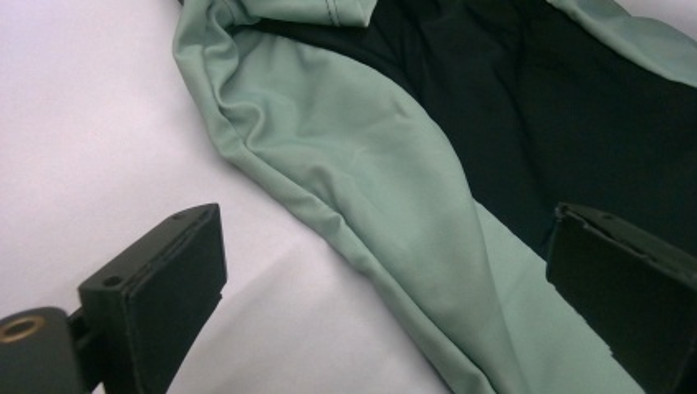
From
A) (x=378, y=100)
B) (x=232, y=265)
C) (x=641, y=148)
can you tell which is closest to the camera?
(x=232, y=265)

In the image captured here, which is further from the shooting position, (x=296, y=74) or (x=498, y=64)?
(x=498, y=64)

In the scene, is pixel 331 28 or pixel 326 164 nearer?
pixel 326 164

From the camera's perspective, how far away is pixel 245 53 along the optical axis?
173mm

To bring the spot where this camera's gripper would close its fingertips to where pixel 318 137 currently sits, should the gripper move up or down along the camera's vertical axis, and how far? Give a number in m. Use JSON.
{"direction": "up", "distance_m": 0.033}

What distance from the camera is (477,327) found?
0.114 m

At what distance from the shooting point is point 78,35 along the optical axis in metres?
0.179

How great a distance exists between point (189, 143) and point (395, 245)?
0.096 metres

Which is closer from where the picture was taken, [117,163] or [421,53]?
[117,163]

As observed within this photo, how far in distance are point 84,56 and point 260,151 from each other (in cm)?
10.8

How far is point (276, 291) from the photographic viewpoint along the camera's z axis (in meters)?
0.120

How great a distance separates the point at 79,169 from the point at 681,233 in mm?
252

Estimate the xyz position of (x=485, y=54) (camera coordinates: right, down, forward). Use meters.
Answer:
(0.077, -0.078, 0.196)

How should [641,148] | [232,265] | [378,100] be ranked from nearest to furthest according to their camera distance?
[232,265] < [378,100] < [641,148]

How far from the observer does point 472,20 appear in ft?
0.684

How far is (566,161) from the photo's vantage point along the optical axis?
167 millimetres

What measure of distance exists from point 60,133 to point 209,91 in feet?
0.207

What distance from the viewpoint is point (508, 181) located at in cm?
15.4

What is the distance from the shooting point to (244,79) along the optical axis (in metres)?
0.168

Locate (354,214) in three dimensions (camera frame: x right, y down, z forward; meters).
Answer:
(0.003, 0.007, 0.133)

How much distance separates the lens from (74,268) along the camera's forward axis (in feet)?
0.376

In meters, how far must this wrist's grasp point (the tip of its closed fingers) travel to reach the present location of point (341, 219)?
0.025

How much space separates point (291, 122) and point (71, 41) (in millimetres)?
122

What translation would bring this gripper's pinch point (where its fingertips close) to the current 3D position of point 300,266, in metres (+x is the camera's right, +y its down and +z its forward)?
(-0.027, 0.018, 0.013)

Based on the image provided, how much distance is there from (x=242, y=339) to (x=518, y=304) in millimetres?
96

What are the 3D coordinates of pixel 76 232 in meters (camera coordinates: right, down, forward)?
(-0.093, 0.012, 0.121)

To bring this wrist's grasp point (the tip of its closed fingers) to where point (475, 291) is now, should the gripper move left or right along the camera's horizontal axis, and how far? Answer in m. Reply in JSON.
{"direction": "right", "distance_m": 0.032}
